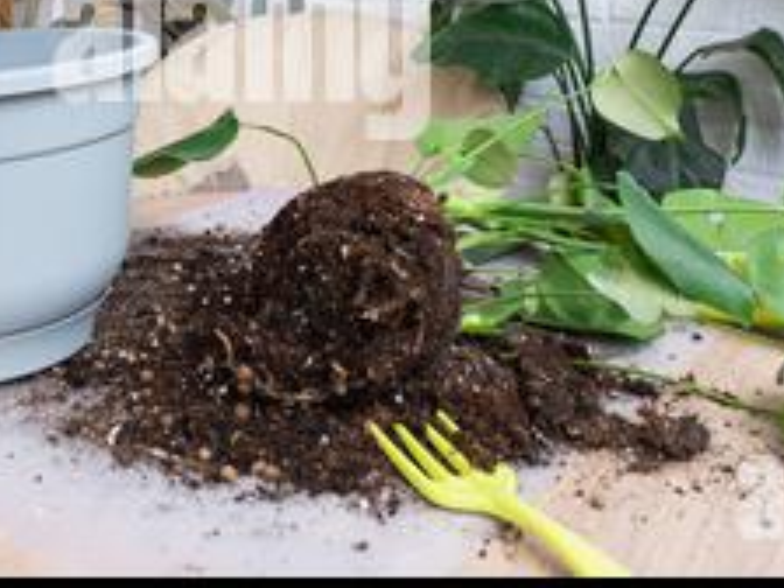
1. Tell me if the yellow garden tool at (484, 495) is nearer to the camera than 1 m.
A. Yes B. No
A
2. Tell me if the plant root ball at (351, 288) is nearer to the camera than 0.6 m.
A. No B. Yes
A
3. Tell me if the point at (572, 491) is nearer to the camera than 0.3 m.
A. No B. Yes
A
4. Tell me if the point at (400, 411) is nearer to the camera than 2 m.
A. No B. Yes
B
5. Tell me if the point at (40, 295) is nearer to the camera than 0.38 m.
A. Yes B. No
B
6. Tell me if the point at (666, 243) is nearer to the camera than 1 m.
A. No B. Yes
B
